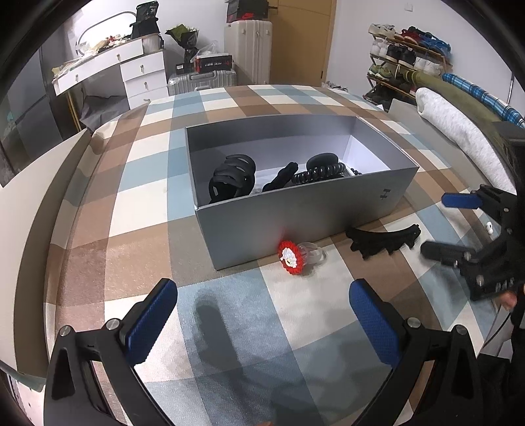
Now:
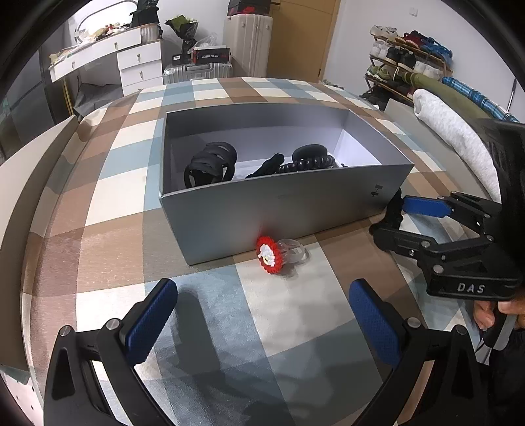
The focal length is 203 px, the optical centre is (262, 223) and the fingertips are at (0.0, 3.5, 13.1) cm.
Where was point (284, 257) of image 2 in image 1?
[305, 258]
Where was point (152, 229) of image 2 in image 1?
[178, 239]
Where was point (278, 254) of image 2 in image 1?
[300, 256]
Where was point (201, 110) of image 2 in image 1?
[218, 125]
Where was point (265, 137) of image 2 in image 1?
[279, 146]
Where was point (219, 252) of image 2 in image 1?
[244, 257]
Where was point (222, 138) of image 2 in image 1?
[241, 150]
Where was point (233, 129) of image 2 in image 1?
[249, 141]
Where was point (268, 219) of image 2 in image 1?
[289, 225]
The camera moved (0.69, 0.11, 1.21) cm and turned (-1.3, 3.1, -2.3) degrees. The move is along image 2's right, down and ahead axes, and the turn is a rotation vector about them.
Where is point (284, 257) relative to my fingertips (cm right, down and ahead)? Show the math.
In image 1: (305, 258)
Lens distortion: small
Corrected for the turn = (305, 258) rotated by (1.3, -3.1, 2.3) degrees = (292, 254)
Parallax in x = 292 − 284 = 8 px, too small to triangulate
Estimated depth ≈ 12.8 cm
Right of the camera = (x − centre x) × depth / focal length = (284 − 262) × 12.8 / 203 = 1.4 cm
Down from the camera = (y − centre y) × depth / focal length = (257 − 223) × 12.8 / 203 = 2.1 cm
From the fingertips = (right, down, depth) − fingertips = (1.4, 2.1, 12.8) − (0.0, 3.5, 13.1) = (1.4, -1.4, -0.3) cm
Is that point where the fingertips would close? maybe
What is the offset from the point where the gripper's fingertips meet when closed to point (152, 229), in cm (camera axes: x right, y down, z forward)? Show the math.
In image 1: (178, 239)
Lens distortion: too large to triangulate
Estimated depth ≈ 13.8 cm
Right of the camera ≈ -8.4 cm
Down from the camera ≈ 0.5 cm
From the fingertips = (right, down, depth) − fingertips = (-8.4, 0.5, 13.8) − (0.0, 3.5, 13.1) = (-8.4, -3.0, 0.7) cm
Is that point where the fingertips would close? no
